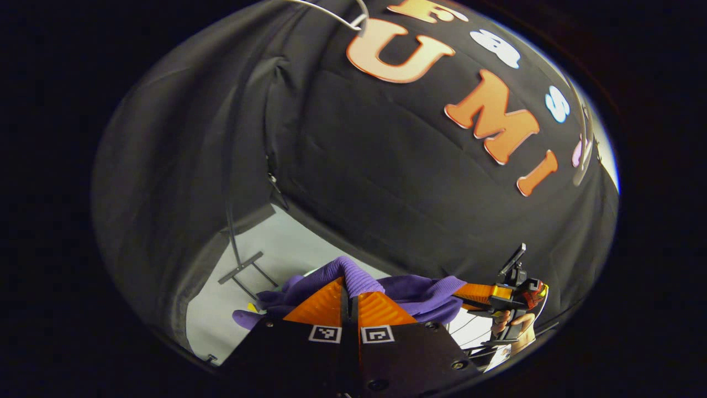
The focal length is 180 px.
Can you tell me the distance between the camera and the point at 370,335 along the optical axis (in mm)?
66

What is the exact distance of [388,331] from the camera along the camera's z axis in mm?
69

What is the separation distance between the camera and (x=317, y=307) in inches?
3.88

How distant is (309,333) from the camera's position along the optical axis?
0.07 metres

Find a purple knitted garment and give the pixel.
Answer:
(409, 296)

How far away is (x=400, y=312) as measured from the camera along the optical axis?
9.3 centimetres

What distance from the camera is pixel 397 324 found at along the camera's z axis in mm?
78

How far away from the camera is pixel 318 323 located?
3.16 inches

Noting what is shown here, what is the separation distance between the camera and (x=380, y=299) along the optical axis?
11.1 cm
